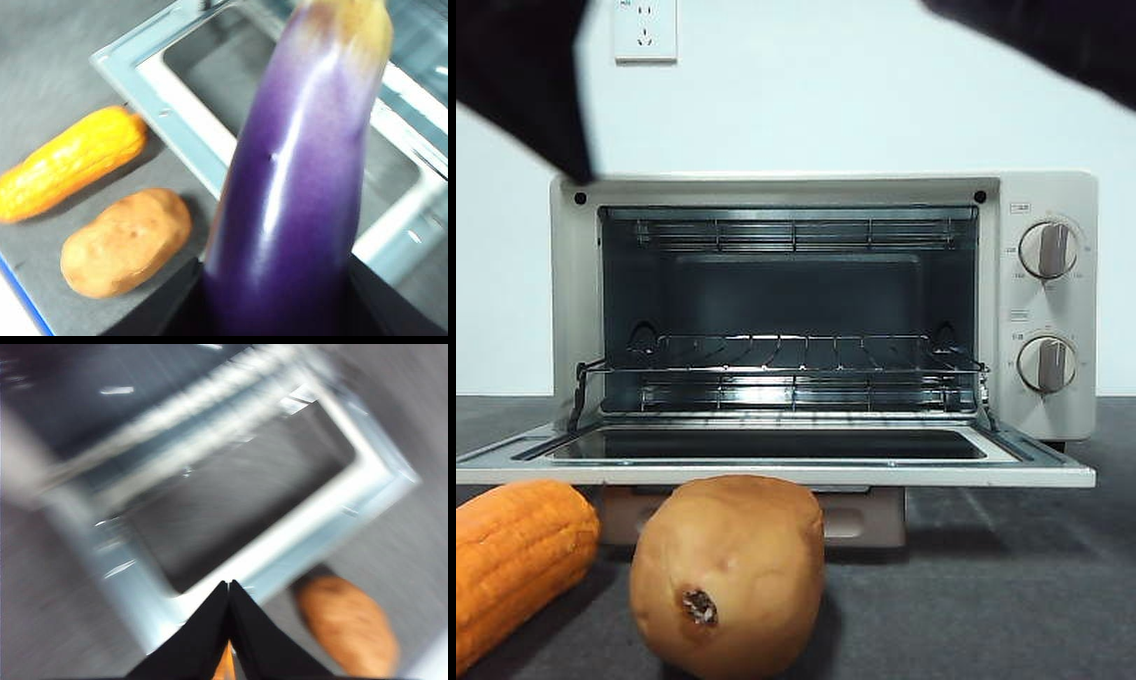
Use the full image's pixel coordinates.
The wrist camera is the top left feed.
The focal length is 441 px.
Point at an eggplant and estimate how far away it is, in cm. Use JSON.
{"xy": [290, 224], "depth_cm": 8.6}
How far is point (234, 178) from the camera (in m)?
0.094
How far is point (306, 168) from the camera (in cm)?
8.7
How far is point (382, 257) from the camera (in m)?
0.340
